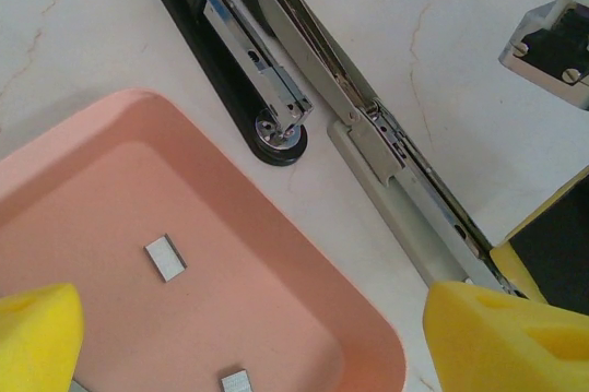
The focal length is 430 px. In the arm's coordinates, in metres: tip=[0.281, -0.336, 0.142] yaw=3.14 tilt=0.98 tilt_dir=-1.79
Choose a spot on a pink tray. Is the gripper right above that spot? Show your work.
Pink tray: at (257, 200)
Where the gripper would land: (174, 343)
Offset right in the image ≈ 0.029 m
Offset up in the image ≈ 0.059 m
Image right, in the arm's axes = (cos(yaw), sin(yaw)) = (cos(3.14), sin(3.14)) = (-1.000, 0.002)
Image up, in the arm's axes = (-sin(yaw), cos(yaw)) = (-0.002, -1.000)
Move = offset right × image right + offset up × image up = 0.029 × (-1.000, 0.002) + 0.059 × (-0.002, -1.000) = (-0.029, -0.059) m
Target = tip + move = (0.281, -0.336) + (-0.029, -0.059) = (0.252, -0.395) m
Distance to move = √((-0.029)² + (-0.059)²) = 0.066 m
Lined up (within 0.02 m)? 0.066 ≥ 0.02, so no
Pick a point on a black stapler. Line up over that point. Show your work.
Black stapler: at (225, 69)
Where the gripper would land: (174, 343)
Offset right in the image ≈ 0.018 m
Offset up in the image ≈ 0.151 m
Image right, in the arm's axes = (cos(yaw), sin(yaw)) = (cos(3.14), sin(3.14)) = (-1.000, 0.002)
Image up, in the arm's axes = (-sin(yaw), cos(yaw)) = (-0.002, -1.000)
Move = offset right × image right + offset up × image up = 0.018 × (-1.000, 0.002) + 0.151 × (-0.002, -1.000) = (-0.018, -0.151) m
Target = tip + move = (0.281, -0.336) + (-0.018, -0.151) = (0.263, -0.487) m
Distance to move = √((-0.018)² + (-0.151)²) = 0.152 m
Lined up before the move (within 0.02 m)? 0.152 ≥ 0.02, so no
